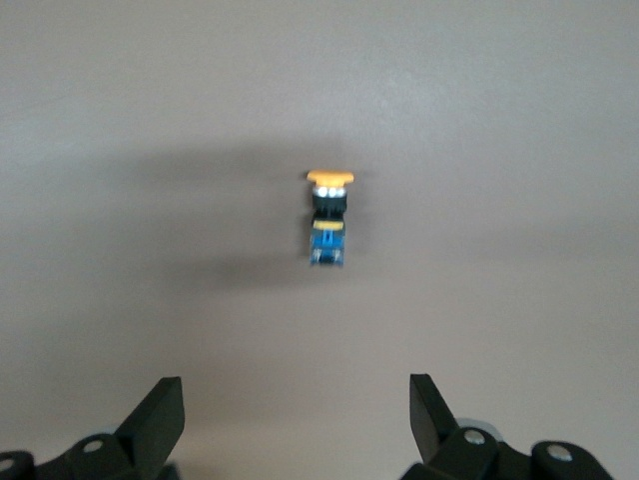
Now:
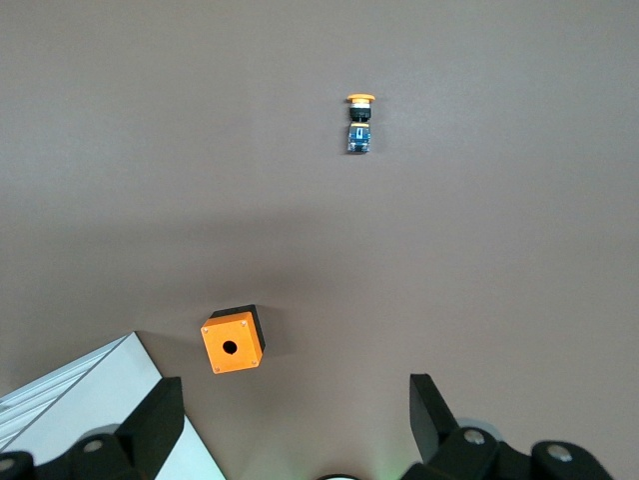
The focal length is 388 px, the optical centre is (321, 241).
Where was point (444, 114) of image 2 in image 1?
[464, 199]
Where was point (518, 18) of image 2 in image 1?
[593, 49]
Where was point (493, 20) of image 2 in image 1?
[552, 51]
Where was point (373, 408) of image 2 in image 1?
out of view
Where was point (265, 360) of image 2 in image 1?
out of view
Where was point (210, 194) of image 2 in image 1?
[91, 313]
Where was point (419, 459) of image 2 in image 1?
on the gripper
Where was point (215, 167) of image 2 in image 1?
[96, 273]
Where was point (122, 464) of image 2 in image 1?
on the gripper
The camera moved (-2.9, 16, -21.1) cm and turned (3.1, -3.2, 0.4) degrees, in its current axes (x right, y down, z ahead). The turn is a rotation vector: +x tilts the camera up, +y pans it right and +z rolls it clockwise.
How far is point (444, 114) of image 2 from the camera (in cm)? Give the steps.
Same point in image 1: (464, 199)
Lens distortion: small
With the camera's turn undone = (464, 199) rotated by (-3.1, 3.2, -0.4) degrees = (488, 218)
Shift in y = 218 - 114 = 104 px
Pixels from centre = 218 - 241 = -23 px
Depth = (focal length × move down - pixels from centre × move ahead) / shift = (388 × 16 - (-23) × (-21.1)) / 104 = (6208 - 485.3) / 104 = 5722.7 / 104 = 55.0 cm
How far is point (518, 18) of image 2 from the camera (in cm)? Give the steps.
Same point in image 1: (593, 49)
Lens distortion: small
With the camera's turn undone = (593, 49) rotated by (-3.1, 3.2, -0.4) degrees = (618, 65)
Shift in x = 618 - 518 = 100 px
Pixels from centre = 618 - 321 = 297 px
Depth = (focal length × move right - pixels from centre × move ahead) / shift = (388 × (-2.9) - 297 × (-21.1)) / 100 = (-1125.2 - (-6266.7)) / 100 = 5141.5 / 100 = 51.4 cm
